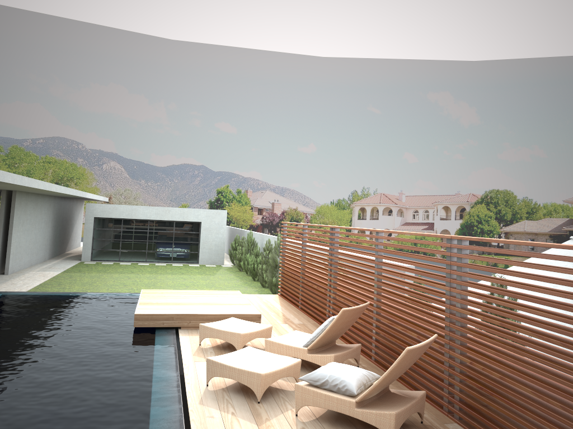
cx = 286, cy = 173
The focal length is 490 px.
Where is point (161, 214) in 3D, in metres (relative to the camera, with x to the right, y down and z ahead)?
(-6.22, 2.05, 24.58)

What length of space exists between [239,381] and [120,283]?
1287 centimetres

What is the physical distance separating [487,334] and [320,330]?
6.83ft

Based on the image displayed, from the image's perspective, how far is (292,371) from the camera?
208 inches

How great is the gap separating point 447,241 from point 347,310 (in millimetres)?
1486

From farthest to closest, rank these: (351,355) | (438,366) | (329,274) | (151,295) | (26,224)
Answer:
(26,224) → (151,295) → (329,274) → (351,355) → (438,366)

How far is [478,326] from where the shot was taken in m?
4.40

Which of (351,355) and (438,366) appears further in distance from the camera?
(351,355)

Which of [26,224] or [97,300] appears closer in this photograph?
[97,300]

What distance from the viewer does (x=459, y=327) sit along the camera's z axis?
4693 mm

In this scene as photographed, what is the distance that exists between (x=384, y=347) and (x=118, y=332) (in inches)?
157

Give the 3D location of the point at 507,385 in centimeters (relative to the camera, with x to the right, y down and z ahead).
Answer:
(183, 176, 409)

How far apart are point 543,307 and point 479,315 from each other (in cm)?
749

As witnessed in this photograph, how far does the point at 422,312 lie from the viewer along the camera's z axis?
17.6ft

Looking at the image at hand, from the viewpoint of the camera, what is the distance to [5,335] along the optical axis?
273 inches

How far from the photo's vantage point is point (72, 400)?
4728mm

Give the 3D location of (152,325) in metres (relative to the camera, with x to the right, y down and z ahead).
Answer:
(-2.09, 2.37, 7.70)

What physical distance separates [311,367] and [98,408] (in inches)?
102

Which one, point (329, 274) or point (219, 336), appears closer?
point (219, 336)

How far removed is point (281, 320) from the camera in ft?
28.9

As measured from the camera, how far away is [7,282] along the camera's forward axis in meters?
15.5

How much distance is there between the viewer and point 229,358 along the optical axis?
5.39m

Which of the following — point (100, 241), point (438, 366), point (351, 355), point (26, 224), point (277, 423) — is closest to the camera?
point (277, 423)
